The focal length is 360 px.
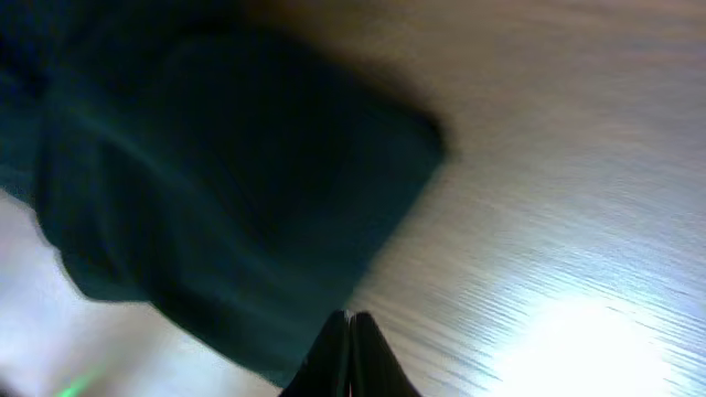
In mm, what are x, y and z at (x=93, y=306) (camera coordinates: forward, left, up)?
(278, 201, -85)

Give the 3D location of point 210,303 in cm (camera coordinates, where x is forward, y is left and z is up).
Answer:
(19.3, 7.6, -5.8)

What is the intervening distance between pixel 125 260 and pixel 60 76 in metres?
0.099

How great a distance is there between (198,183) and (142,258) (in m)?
0.064

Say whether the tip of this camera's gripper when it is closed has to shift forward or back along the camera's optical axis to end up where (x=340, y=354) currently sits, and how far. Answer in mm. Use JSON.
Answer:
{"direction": "back", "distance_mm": 27}

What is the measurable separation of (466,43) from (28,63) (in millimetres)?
229

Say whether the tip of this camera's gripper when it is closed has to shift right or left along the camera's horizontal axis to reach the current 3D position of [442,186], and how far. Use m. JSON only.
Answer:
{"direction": "right", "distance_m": 0.040}

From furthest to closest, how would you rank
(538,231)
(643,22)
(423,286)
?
(423,286) > (538,231) > (643,22)

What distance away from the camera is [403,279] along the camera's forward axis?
17.5 centimetres

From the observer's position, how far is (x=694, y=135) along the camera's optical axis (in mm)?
118

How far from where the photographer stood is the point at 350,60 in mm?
148

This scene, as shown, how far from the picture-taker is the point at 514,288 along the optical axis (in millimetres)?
157

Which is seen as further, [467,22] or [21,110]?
[21,110]

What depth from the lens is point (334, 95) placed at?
143 mm

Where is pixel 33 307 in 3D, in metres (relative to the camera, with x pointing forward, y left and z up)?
(0.313, 0.279, -0.097)

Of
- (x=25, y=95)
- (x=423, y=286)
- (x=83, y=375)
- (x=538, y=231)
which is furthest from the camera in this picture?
(x=83, y=375)

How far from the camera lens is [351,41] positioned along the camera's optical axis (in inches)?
5.73

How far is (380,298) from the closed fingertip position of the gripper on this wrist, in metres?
0.091

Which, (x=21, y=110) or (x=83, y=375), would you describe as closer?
(x=21, y=110)

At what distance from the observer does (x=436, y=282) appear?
170 millimetres

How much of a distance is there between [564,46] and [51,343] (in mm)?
444

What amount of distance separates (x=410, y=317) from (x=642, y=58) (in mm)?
140

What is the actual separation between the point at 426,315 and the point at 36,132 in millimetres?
237

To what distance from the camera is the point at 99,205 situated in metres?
0.189

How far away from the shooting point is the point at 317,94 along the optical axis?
14.4cm

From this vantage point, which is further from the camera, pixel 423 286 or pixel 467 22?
pixel 423 286

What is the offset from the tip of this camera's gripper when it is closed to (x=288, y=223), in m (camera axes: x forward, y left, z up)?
(0.064, 0.027, 0.023)
